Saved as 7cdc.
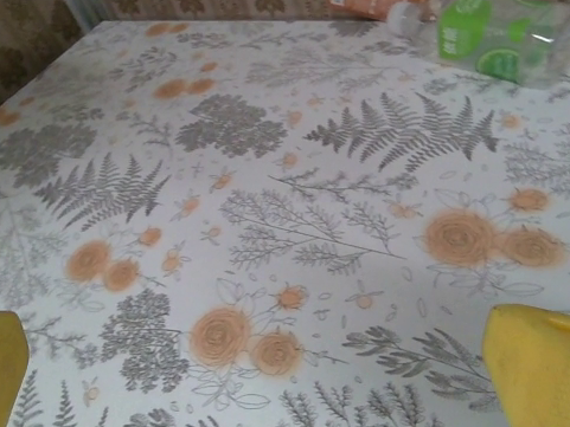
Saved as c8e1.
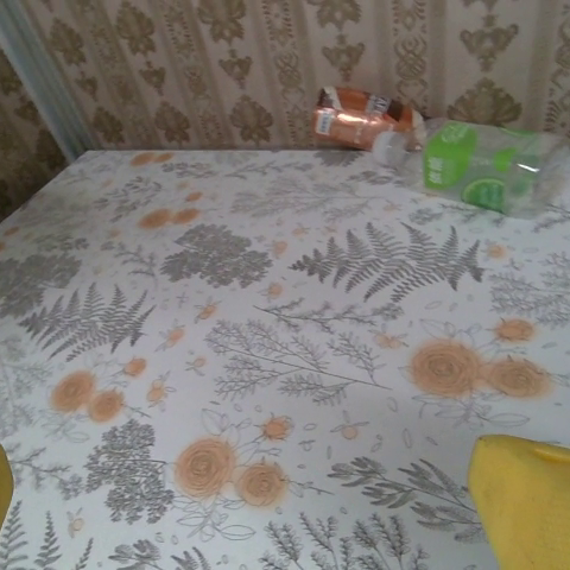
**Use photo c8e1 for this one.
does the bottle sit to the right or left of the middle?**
right

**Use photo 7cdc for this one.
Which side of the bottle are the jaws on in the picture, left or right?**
left

